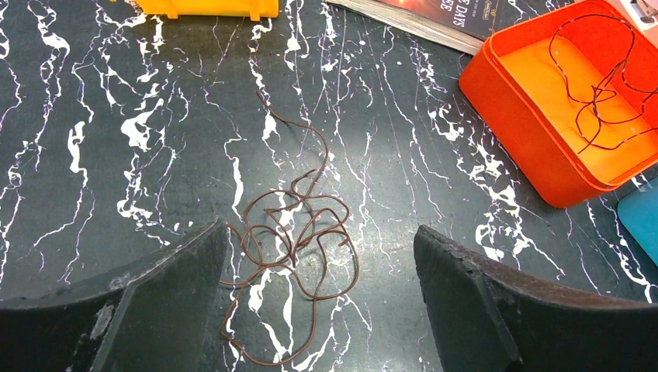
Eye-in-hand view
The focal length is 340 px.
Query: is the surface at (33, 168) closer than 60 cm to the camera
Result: yep
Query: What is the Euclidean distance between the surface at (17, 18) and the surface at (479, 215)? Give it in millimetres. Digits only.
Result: 514
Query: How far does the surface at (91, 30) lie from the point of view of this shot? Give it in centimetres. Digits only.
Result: 35.2
